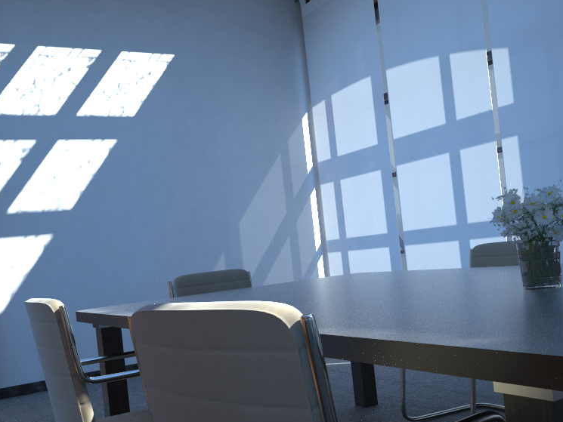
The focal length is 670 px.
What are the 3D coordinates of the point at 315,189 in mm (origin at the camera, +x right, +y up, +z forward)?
(381, 235, 7514)

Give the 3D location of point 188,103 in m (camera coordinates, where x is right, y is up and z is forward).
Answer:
(-0.94, 1.09, 6.84)

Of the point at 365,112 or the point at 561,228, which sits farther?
the point at 365,112

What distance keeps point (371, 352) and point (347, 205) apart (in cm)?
577

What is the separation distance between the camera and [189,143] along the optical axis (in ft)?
22.3

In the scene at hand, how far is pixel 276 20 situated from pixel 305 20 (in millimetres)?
324

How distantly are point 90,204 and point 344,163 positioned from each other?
8.51ft

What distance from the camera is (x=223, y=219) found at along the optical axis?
6896 mm

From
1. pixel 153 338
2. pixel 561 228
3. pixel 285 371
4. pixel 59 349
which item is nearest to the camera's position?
pixel 285 371

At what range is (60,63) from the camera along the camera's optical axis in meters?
6.23

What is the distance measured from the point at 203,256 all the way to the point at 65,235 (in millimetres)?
1367

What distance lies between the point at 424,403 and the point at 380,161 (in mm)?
3047

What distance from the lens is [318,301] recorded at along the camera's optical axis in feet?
7.64

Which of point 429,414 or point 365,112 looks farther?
point 365,112

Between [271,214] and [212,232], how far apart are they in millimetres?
724

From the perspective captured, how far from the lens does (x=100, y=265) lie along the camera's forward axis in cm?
621

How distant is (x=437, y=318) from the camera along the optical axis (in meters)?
1.50

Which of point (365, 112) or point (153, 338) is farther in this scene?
point (365, 112)

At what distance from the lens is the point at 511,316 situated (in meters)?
1.39

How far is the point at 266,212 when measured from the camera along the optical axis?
7162mm

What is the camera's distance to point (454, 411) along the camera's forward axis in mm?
3657

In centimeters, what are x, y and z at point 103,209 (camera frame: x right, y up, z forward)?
(-166, 1, 628)

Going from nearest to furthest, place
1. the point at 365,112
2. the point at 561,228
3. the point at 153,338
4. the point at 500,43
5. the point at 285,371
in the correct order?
the point at 285,371 < the point at 153,338 < the point at 561,228 < the point at 500,43 < the point at 365,112
